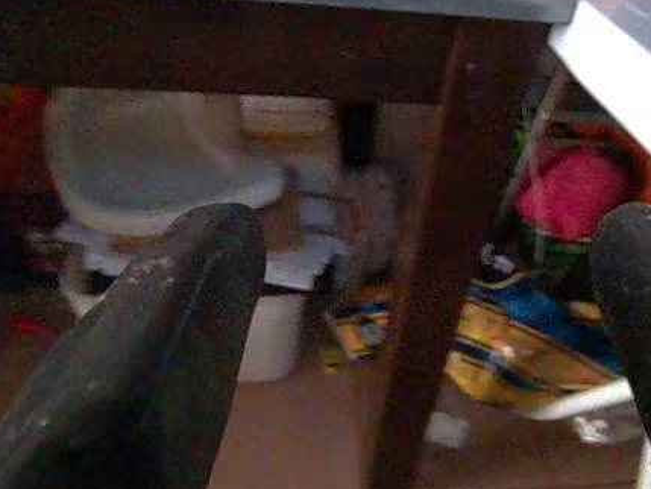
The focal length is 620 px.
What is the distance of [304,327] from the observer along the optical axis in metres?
1.10

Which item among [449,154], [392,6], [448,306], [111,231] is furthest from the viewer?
[111,231]

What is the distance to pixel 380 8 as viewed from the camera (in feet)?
1.21

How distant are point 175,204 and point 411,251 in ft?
1.42

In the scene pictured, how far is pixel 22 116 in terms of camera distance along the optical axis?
3.201 ft

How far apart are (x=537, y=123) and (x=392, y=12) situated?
1.853ft

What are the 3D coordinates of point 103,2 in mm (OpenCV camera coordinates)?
(-125, -138, 358)

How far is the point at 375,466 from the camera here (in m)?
0.83

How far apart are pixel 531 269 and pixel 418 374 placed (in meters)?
0.35

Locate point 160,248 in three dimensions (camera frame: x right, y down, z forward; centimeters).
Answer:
(-2.1, 0.0, 8.4)

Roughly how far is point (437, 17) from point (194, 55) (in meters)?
0.16

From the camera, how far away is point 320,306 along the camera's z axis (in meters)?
1.07

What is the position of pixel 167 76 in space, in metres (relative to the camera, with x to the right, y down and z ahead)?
(-0.100, -0.107, 0.403)

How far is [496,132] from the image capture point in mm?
455

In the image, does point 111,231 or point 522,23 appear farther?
point 111,231

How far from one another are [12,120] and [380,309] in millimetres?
625

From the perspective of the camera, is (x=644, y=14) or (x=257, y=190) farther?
(x=257, y=190)

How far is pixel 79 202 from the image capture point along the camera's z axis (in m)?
0.87

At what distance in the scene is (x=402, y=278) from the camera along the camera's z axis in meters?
0.60

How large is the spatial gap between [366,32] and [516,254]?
64.9 centimetres

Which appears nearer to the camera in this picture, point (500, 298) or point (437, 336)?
point (437, 336)

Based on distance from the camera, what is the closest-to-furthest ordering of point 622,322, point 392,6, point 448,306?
point 622,322
point 392,6
point 448,306

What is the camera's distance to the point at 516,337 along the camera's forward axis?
2.824 ft
